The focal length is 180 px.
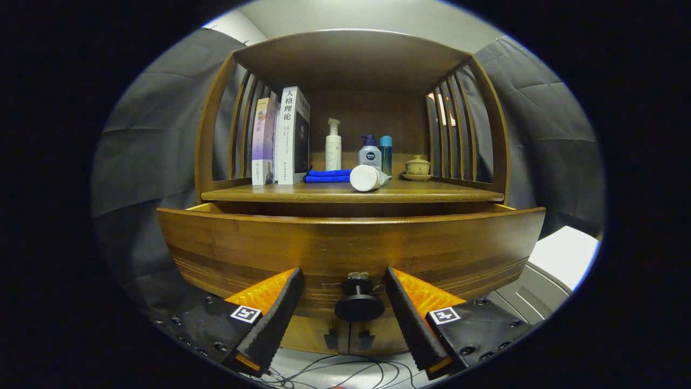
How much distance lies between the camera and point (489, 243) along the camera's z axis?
0.14 m

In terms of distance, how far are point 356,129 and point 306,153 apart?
0.20 meters

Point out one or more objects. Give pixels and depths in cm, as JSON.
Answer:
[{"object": "white tube", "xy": [368, 178], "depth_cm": 22.3}, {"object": "folded blue cloth", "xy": [328, 174], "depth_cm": 39.5}, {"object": "saucer", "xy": [417, 177], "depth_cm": 46.1}, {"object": "countertop", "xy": [243, 193], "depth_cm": 23.3}, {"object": "white pump bottle", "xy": [333, 146], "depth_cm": 43.9}, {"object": "dark round knob", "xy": [359, 302], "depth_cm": 10.8}]

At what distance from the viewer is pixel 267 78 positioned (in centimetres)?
35.6

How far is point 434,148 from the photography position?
0.52 meters

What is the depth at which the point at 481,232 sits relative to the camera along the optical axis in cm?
13.8

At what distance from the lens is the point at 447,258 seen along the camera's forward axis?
0.14 m

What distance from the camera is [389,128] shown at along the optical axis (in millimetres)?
542

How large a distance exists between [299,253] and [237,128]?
0.36m

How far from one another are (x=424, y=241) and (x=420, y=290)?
51 millimetres

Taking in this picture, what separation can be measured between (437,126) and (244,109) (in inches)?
23.00

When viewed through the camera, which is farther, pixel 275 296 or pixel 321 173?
pixel 321 173

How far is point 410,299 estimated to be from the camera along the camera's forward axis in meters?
0.09

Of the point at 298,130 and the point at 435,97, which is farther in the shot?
the point at 435,97

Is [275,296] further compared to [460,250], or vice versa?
[460,250]

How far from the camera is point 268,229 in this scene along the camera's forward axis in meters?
0.14

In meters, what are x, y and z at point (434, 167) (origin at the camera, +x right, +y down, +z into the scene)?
(0.281, -0.130, 0.526)

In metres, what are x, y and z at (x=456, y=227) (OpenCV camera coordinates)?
(0.096, 0.026, 0.136)
